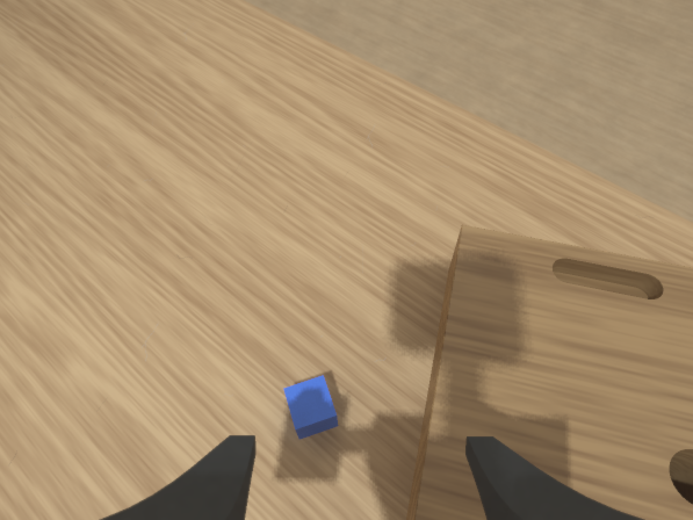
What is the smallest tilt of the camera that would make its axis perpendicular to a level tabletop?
31°
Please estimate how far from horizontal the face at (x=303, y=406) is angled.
0°
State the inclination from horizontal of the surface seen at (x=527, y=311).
0°
